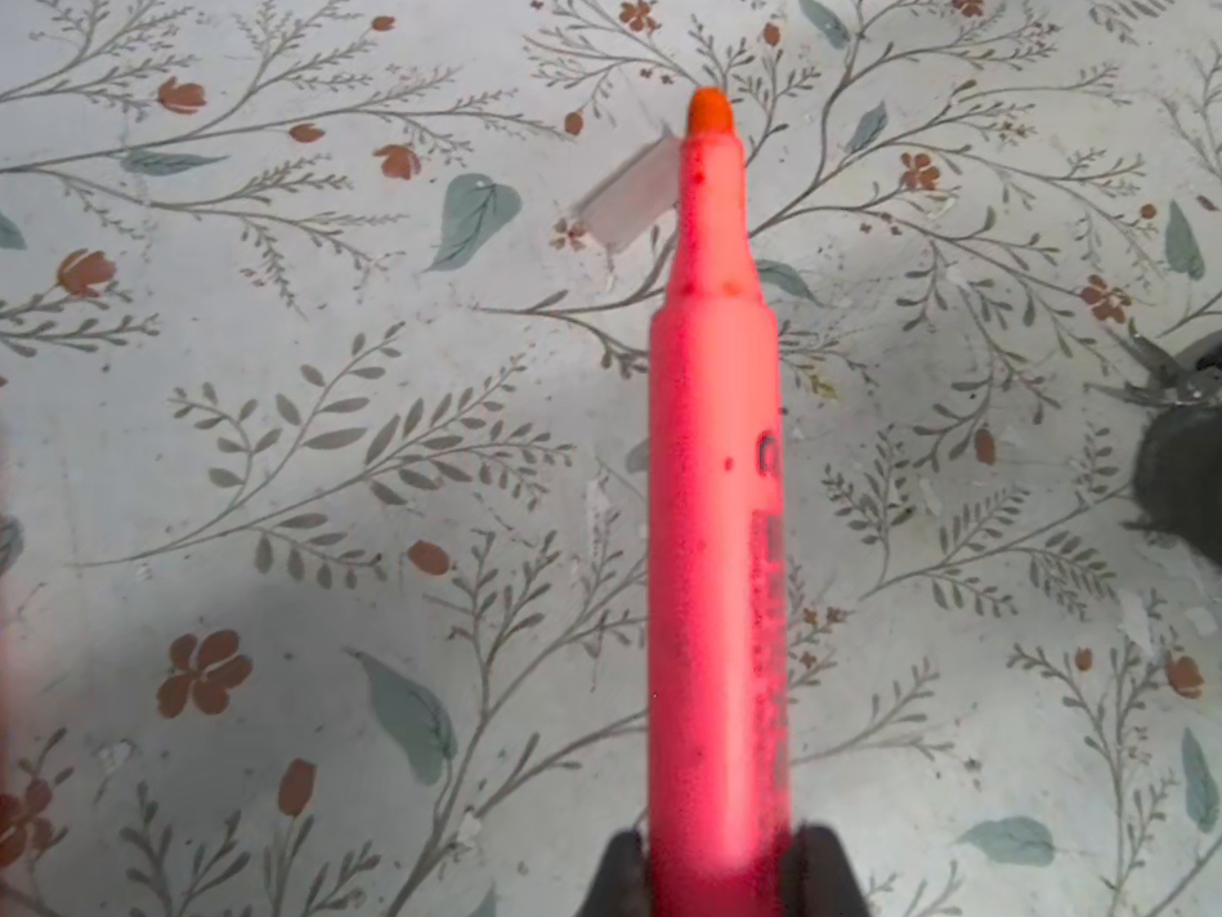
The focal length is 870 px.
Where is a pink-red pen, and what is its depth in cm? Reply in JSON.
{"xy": [720, 810], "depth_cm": 7.6}
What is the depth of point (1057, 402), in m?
0.271
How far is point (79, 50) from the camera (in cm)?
22.3
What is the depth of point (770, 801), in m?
0.079
